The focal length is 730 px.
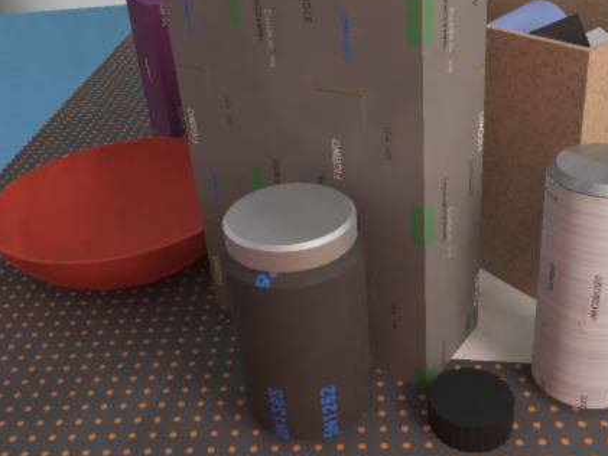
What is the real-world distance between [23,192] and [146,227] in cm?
10.0

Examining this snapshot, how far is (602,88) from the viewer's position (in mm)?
389

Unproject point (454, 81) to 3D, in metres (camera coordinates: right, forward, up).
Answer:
(0.072, 0.345, 0.070)

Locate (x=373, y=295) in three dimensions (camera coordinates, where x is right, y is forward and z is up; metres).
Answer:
(0.038, 0.402, -0.037)

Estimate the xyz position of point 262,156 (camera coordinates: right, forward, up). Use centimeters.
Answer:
(-2.4, 40.5, 4.0)

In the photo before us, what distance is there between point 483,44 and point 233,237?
15.8 cm

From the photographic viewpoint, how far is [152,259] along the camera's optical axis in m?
0.469

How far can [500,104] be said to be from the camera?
437 millimetres

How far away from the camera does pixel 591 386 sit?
1.235 feet

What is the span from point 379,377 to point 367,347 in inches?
2.01

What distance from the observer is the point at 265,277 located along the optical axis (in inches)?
13.22

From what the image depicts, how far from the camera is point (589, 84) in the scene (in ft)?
1.250

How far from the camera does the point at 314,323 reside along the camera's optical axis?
344mm

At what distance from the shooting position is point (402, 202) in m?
0.359

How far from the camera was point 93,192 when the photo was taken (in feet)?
2.013
